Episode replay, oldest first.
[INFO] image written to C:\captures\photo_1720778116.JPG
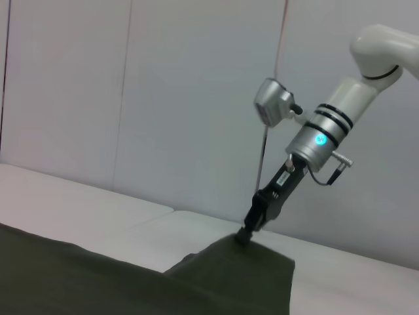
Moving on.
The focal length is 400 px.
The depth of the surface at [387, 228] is 76.4 cm.
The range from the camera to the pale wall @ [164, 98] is 93.1 cm.
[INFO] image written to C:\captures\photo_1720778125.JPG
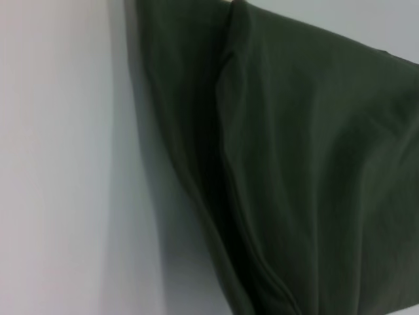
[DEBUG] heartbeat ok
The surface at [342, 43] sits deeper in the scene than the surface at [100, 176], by 14.6 cm.
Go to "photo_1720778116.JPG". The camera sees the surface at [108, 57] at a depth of 97.9 cm.
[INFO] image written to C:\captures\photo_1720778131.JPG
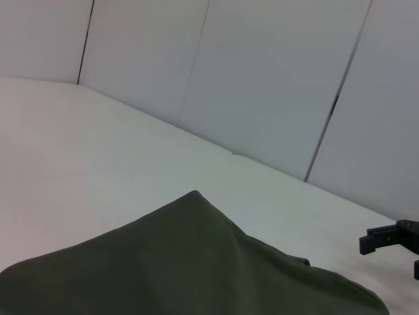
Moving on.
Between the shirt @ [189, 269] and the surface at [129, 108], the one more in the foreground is the shirt @ [189, 269].
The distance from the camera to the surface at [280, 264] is 45.6 cm.
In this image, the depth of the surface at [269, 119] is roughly 91.9 cm.
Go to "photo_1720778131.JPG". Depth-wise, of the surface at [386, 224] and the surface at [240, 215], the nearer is the surface at [240, 215].
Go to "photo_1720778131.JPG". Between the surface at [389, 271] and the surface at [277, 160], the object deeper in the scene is the surface at [277, 160].
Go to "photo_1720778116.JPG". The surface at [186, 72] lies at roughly 90.3 cm from the camera.
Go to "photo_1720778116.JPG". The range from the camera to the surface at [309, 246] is 78.5 cm.
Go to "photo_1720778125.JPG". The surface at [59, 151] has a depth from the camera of 18.5 cm.
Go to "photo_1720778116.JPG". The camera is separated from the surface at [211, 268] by 58.1 cm.
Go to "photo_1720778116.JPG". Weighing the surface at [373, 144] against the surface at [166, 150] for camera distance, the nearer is the surface at [373, 144].
